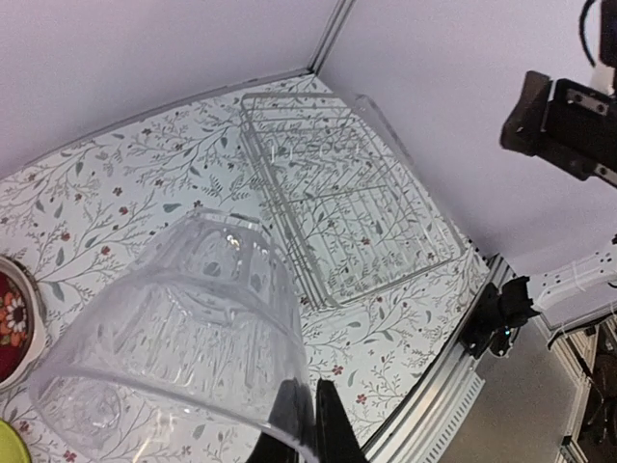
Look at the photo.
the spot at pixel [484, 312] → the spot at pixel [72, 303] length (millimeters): 748
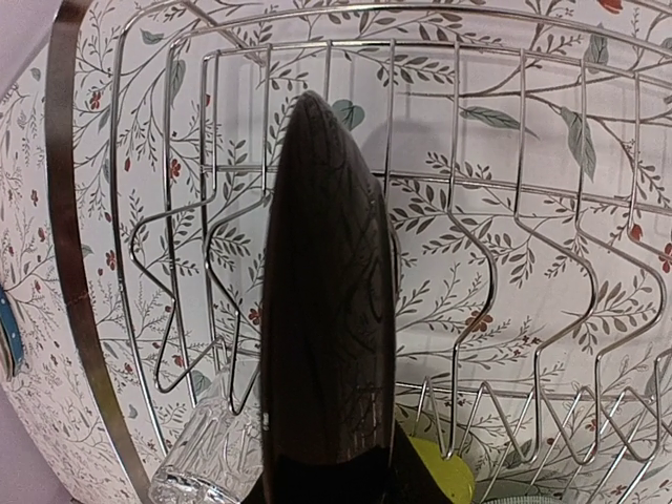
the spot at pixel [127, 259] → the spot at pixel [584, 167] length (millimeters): 315
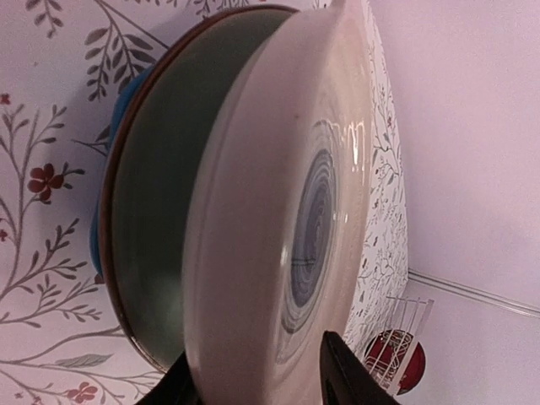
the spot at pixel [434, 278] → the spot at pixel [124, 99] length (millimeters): 1049
